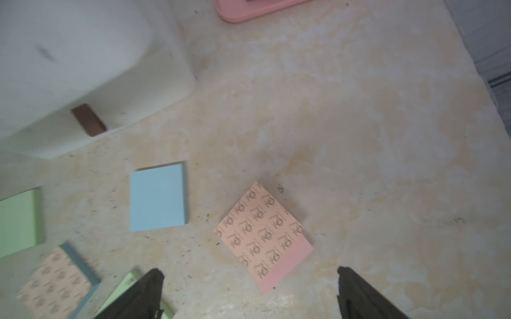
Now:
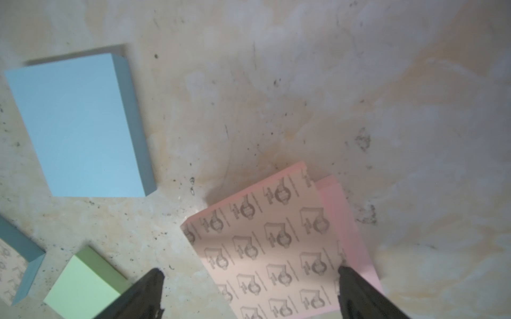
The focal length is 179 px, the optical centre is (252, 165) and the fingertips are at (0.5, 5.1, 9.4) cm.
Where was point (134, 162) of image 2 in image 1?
[182, 206]
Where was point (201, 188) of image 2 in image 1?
[212, 219]
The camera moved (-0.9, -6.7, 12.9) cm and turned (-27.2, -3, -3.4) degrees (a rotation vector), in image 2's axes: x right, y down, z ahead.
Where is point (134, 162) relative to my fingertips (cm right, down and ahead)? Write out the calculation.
Same point in image 1: (182, 206)
Lens distortion: small
With the camera's turn undone = (182, 206) rotated by (27.2, 3, 3.4) degrees = (192, 115)
Shift in x = 192 - 134 = 58 px
Pixels from centre = 192 - 252 = -60 px
Depth = (focal length × move right - pixels from centre × move ahead) / shift = (179 × (-0.9) - (-60) × 12.9) / 58 = (-161.1 - (-774)) / 58 = 612.9 / 58 = 10.6 cm
Right of the camera = (x - centre x) × depth / focal length = (134 - 252) × 10.6 / 179 = -7.0 cm
Down from the camera = (y - centre y) × depth / focal length = (162 - 165) × 10.6 / 179 = -0.2 cm
From the fingertips = (right, down, depth) - fingertips = (-7.0, -0.2, 10.6) - (0.5, 5.1, 9.4) = (-7.5, -5.3, 1.2) cm
Between the fingers? no
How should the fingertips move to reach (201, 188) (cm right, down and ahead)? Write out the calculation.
Same point in image 1: (212, 219)
Lens distortion: small, but non-square pixels can throw off triangulation
Depth by eye ≈ 11.6 cm
Right of the camera = (x - centre x) × depth / focal length = (201 - 252) × 11.6 / 179 = -3.3 cm
Down from the camera = (y - centre y) × depth / focal length = (188 - 165) × 11.6 / 179 = 1.5 cm
From the fingertips = (right, down, depth) - fingertips = (-3.3, 1.5, 11.6) - (0.5, 5.1, 9.4) = (-3.8, -3.6, 2.2) cm
Between the fingers? no
